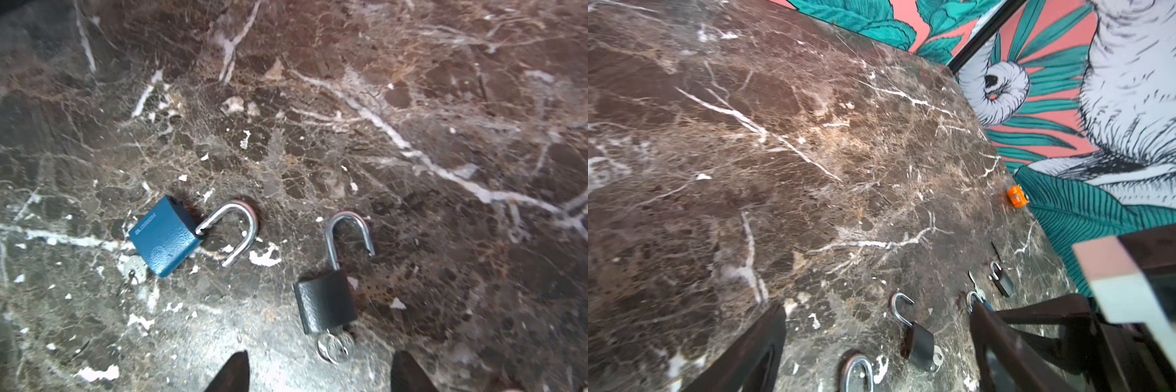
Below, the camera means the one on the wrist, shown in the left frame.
Query: With a tolerance of 5 centimetres, is the gripper pointed at the blue padlock at [166, 235]?
[A] No [B] Yes
Result: A
Query: How far is the black padlock at [325, 302] from the end effector fingertips?
[A] 14 centimetres [B] 9 centimetres [C] 6 centimetres [D] 22 centimetres
Result: C
Query: Is the robot's tool lined up with the key at [335, 347], allowing 2.2 centimetres of error?
[A] Yes [B] No
Result: B
Query: Find the distance between the blue padlock at [166, 235] and the camera.
[A] 33 centimetres [B] 17 centimetres
Result: B
